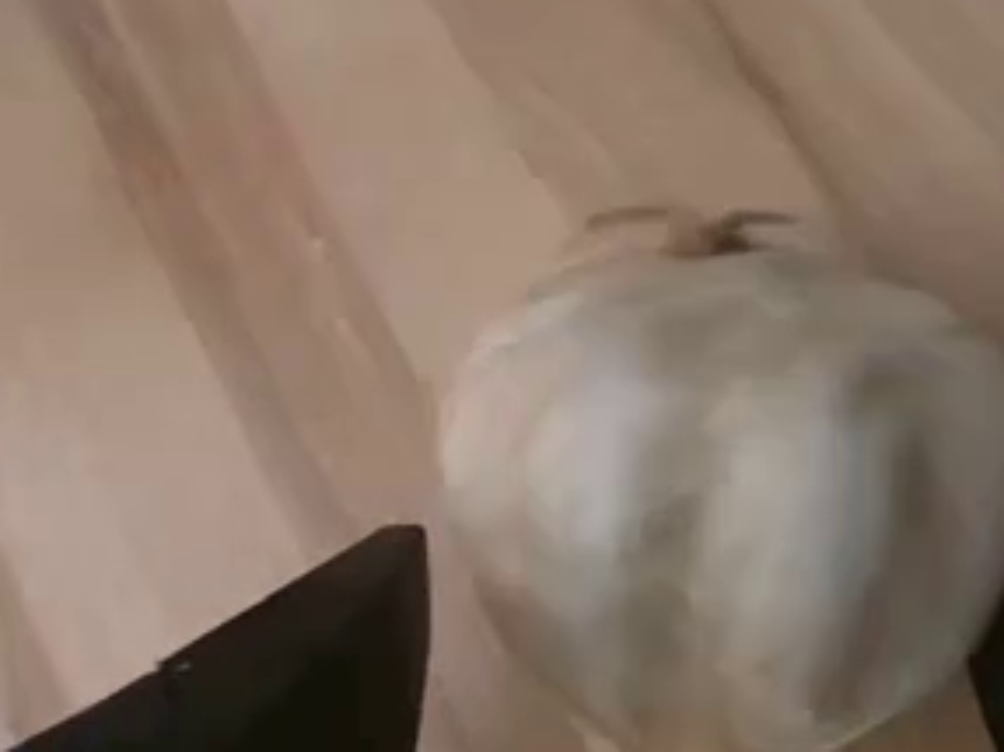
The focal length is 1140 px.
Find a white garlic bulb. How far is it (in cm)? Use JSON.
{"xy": [743, 442], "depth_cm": 8.2}
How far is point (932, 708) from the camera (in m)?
0.11
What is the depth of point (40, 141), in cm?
15.2
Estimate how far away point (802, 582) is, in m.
0.08
